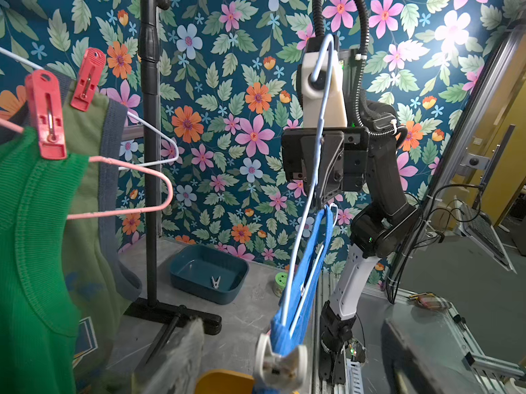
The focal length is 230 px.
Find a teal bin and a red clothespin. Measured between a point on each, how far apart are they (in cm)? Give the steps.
Teal bin: at (199, 263), depth ≈ 84.9 cm
Red clothespin: at (94, 61), depth ≈ 21.4 cm
Gap across the image ≈ 37.8 cm
Depth gap = 84.9 − 21.4 = 63.5 cm
Distance = √(gap across the image² + depth gap²) = √(37.8² + 63.5²) = 73.9 cm
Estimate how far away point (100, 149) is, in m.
0.239
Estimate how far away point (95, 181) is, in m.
0.244
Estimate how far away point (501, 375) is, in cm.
72.4
